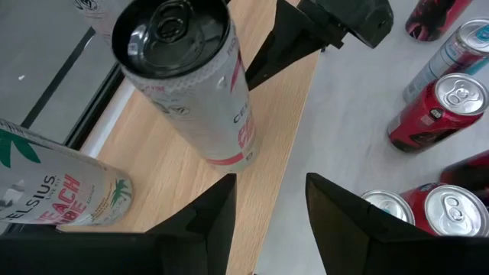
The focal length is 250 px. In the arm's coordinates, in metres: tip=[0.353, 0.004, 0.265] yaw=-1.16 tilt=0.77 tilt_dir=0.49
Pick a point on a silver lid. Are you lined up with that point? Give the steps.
Silver lid: at (386, 199)
Where the gripper would land if lowered vertically: (270, 216)
Gap right in the image ≈ 0.108 m
Gap up in the image ≈ 0.015 m
Image right, in the arm's axes = (cos(yaw), sin(yaw)) = (cos(-1.16), sin(-1.16)) = (0.399, -0.917)
Image up, in the arm's axes = (-sin(yaw), cos(yaw)) = (0.917, 0.399)
Move = gap right · image right + gap up · image up = 0.108 · (0.399, -0.917) + 0.015 · (0.917, 0.399) = (0.057, -0.093) m
Target = tip + move = (0.353, 0.004) + (0.057, -0.093) = (0.410, -0.089) m
Length of the move = √(0.057² + (-0.093)²) = 0.109 m
Lined up (within 0.02 m)? 0.109 ≥ 0.02, so no
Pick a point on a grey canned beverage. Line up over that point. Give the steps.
Grey canned beverage: at (461, 56)
Where the gripper would land if lowered vertically: (270, 216)
Gap right in the image ≈ 0.236 m
Gap up in the image ≈ 0.182 m
Image right, in the arm's axes = (cos(yaw), sin(yaw)) = (cos(-1.16), sin(-1.16)) = (0.399, -0.917)
Image up, in the arm's axes = (-sin(yaw), cos(yaw)) = (0.917, 0.399)
Move = gap right · image right + gap up · image up = 0.236 · (0.399, -0.917) + 0.182 · (0.917, 0.399) = (0.261, -0.144) m
Target = tip + move = (0.353, 0.004) + (0.261, -0.144) = (0.614, -0.140) m
Length of the move = √(0.261² + (-0.144)²) = 0.298 m
Lined up to begin with (within 0.02 m)? 0.298 ≥ 0.02, so no
